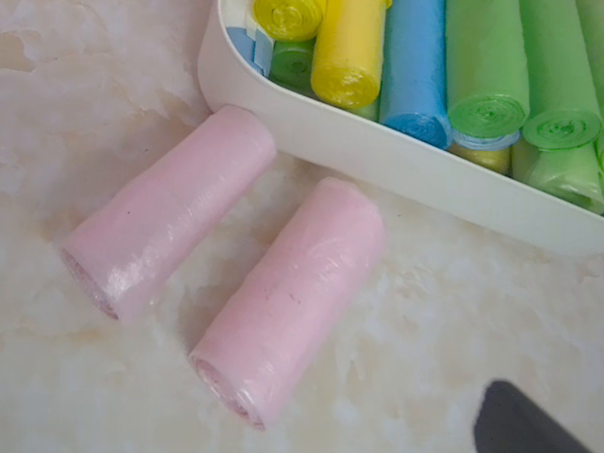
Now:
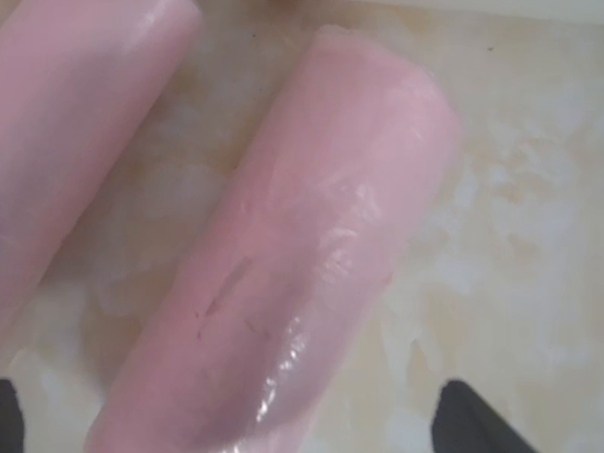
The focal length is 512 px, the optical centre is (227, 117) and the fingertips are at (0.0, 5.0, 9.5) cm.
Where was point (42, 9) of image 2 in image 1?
[209, 134]
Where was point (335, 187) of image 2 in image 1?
[333, 244]
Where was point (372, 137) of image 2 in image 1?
[350, 227]
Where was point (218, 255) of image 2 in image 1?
[276, 266]
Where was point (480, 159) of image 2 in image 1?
[390, 270]
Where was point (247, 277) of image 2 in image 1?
[290, 277]
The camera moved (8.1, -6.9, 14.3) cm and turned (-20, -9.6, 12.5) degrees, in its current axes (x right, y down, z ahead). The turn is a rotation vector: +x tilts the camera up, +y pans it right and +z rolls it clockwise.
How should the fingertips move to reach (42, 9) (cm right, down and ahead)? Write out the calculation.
In image 1: (209, 134)
Lens distortion: small
With the camera's turn undone = (209, 134) rotated by (20, 9.6, -12.5) degrees = (281, -56)
Disparity in x = 281 - 42 = 239 px
Pixels from centre = 281 - 227 = 54 px
Depth = (focal length × move right - pixels from centre × move ahead) / disparity = (512 × 8.1 - 54 × 14.3) / 239 = (4147.2 - 772.2) / 239 = 3375 / 239 = 14.1 cm
Right of the camera ≈ -5.1 cm
Down from the camera ≈ -2.8 cm
Offset = (right, down, depth) - fingertips = (-5.1, -2.8, 14.1) - (0.0, 5.0, 9.5) = (-5.1, -7.8, 4.6) cm
Between the fingers? no
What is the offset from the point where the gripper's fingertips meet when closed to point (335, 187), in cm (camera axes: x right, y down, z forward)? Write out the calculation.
In image 1: (333, 244)
Lens distortion: small, but non-square pixels can throw off triangulation
Depth by eye ≈ 13.4 cm
Right of the camera = (x - centre x) × depth / focal length = (335 - 227) × 13.4 / 512 = 2.8 cm
Down from the camera = (y - centre y) × depth / focal length = (187 - 117) × 13.4 / 512 = 1.8 cm
Offset = (right, down, depth) - fingertips = (2.8, 1.8, 13.4) - (0.0, 5.0, 9.5) = (2.8, -3.2, 3.9) cm
Between the fingers? no
